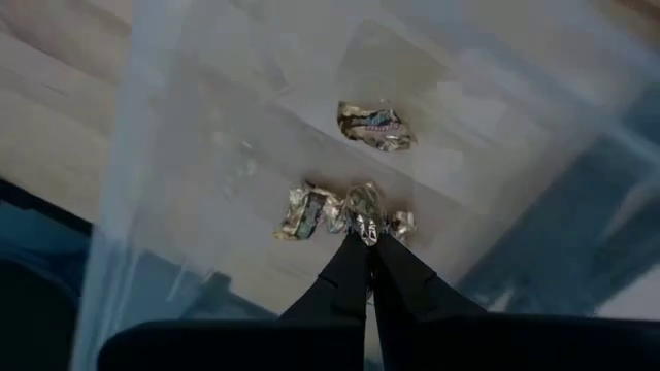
What is the true 3D distance from the spot at pixel (450, 71) to the spot at pixel (340, 266)? (Unit: m) Answer: 0.157 meters
Q: distance between the spot at pixel (430, 222) and the spot at pixel (424, 112)? (Unit: m) Answer: 0.081 meters
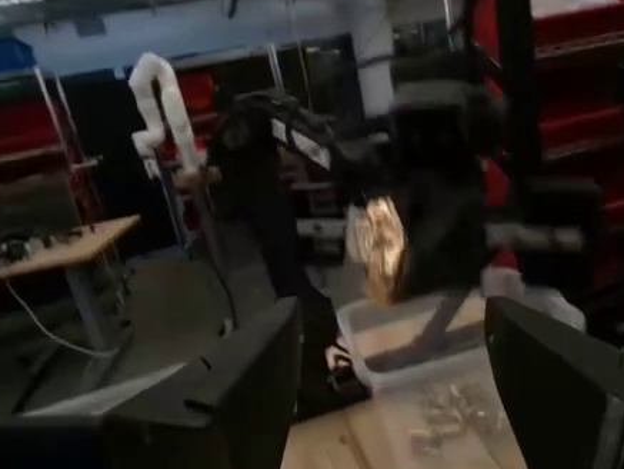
What is the true 3D distance from the spot at pixel (134, 278) to the spot at pixel (409, 448)? (Unit: m) Answer: 3.805 meters
Q: distance between the spot at pixel (169, 215) and the spot at pixel (207, 312)? (Unit: m) Answer: 0.999 meters
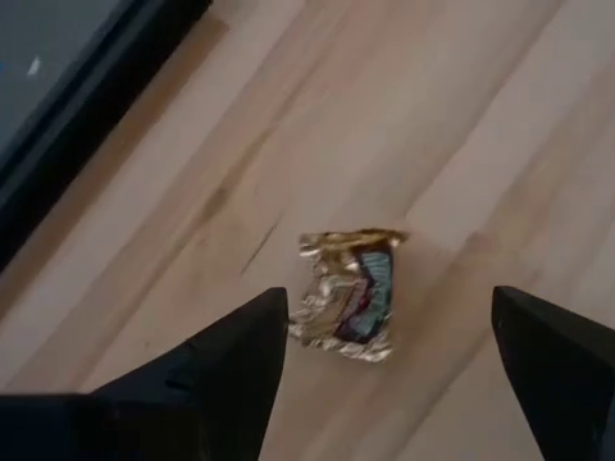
What is the true 3D distance from the spot at pixel (474, 179) to the spot at pixel (555, 169)? (Unit: m) Answer: 0.027 meters
Q: distance between the spot at pixel (450, 415) and the spot at pixel (578, 54)? (Unit: m) Answer: 0.136 meters
